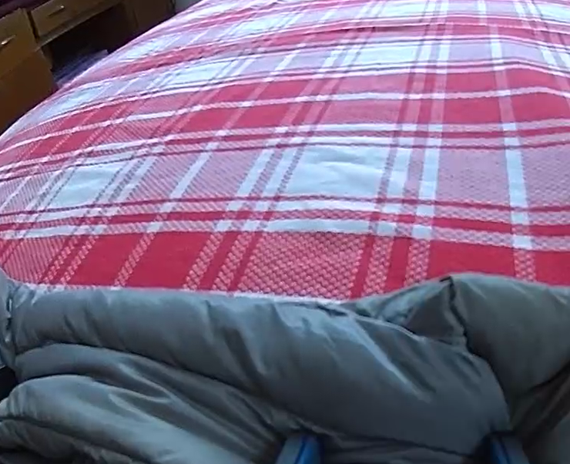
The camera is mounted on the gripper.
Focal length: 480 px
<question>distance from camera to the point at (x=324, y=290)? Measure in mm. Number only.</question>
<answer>169</answer>
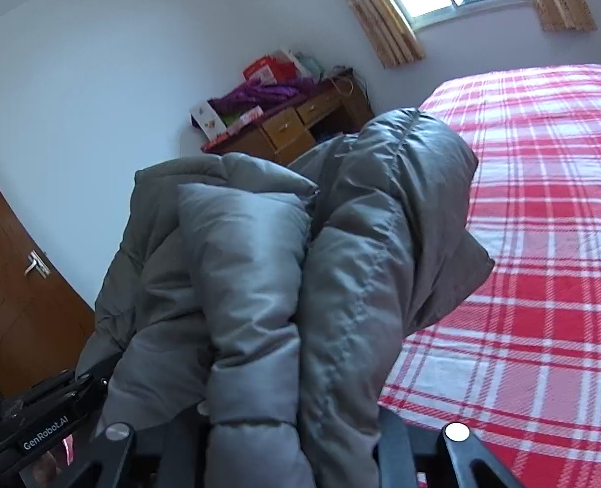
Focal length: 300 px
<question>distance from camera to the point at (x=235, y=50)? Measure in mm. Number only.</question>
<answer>2038</answer>
